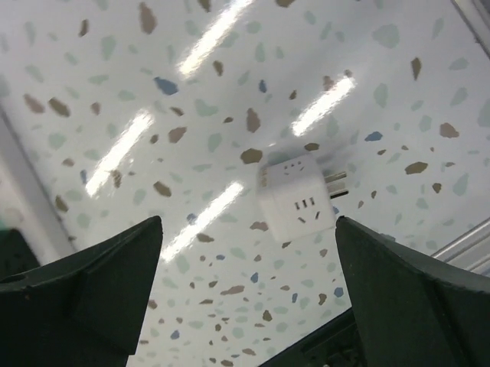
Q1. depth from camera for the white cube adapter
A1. 0.248 metres

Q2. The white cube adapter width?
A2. 0.056 metres

